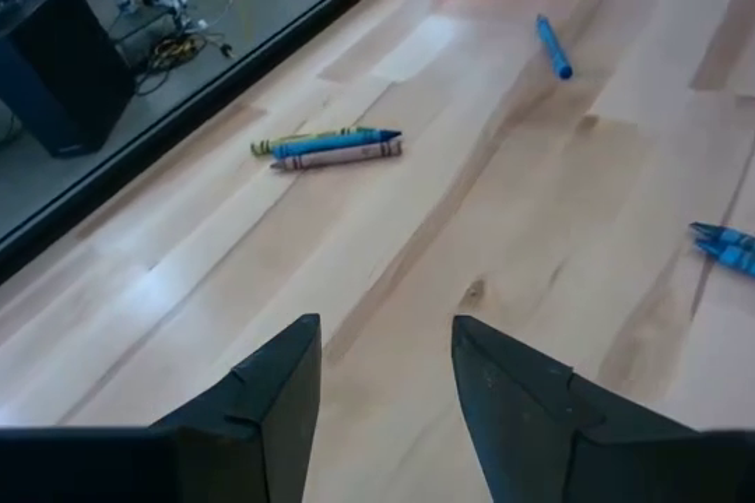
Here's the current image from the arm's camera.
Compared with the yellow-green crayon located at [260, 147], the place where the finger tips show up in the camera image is lower.
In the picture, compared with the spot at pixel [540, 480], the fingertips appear higher.
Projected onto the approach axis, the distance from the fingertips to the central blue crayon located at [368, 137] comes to 22.0 centimeters.
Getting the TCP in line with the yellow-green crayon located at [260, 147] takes 7.4 centimeters to the left and 1.7 centimeters up.
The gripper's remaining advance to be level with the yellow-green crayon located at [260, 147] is 24.4 centimeters.
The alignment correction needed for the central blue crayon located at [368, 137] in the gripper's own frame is 0.4 centimeters to the right and 2.6 centimeters up.
